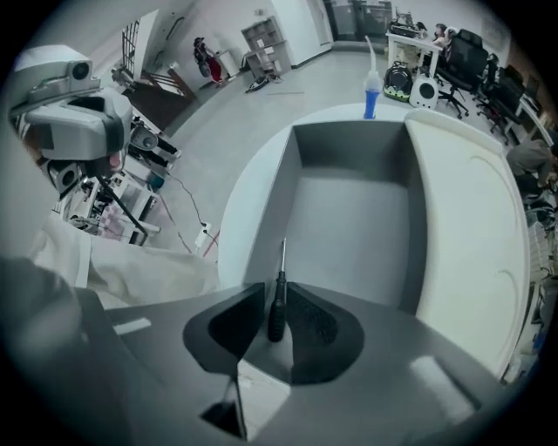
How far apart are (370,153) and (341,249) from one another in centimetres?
13.0

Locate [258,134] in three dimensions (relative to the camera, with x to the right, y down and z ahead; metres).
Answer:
(-0.216, -0.974, 1.371)

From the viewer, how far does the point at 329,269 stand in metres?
0.141

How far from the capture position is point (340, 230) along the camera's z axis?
0.498ft

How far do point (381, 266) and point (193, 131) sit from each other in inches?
131.59

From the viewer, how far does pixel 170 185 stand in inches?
68.67

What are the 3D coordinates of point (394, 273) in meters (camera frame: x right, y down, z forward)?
(0.125, 0.058, 0.108)

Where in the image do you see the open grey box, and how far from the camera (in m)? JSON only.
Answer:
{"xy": [348, 219], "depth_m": 0.153}

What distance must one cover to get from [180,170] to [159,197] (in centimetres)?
60.1

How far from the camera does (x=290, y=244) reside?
0.544 ft

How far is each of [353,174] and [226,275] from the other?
9.36 inches

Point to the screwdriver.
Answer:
[276,309]

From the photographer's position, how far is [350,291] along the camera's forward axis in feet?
0.406

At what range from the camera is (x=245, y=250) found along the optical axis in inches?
7.43

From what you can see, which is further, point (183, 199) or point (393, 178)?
point (183, 199)

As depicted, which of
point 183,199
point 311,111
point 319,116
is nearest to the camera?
point 319,116

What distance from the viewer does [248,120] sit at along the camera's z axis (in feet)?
5.207

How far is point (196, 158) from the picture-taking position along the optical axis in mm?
1694

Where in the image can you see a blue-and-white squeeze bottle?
(372, 91)

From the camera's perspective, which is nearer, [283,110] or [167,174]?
[283,110]
